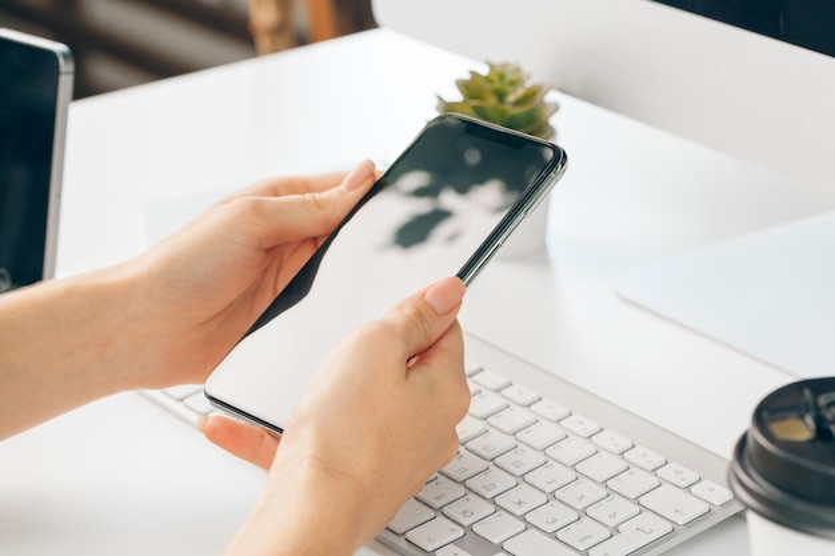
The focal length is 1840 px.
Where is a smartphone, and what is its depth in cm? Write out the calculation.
Position in the image: (390, 254)
Edge pixels: (216, 406), (528, 136)
Size in the image = sqrt((528 - 216)^2 + (406 - 136)^2) = 413 px
Physical size: about 14.3 cm
Depth = focal length * physical size / size in the image = 1840 * 14.3 / 413 = 63.7 cm
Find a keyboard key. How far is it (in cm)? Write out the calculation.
Position in the image: (674, 504)
Edge pixels: (642, 496), (708, 511)
Size in the image = sqrt((708 - 642)^2 + (511 - 496)^2) = 68 px
Physical size: about 2.2 cm
Depth = focal length * physical size / size in the image = 1840 * 2.2 / 68 = 59.5 cm
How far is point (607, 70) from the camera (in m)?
0.73
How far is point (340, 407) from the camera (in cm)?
55.8
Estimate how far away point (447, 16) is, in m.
0.81
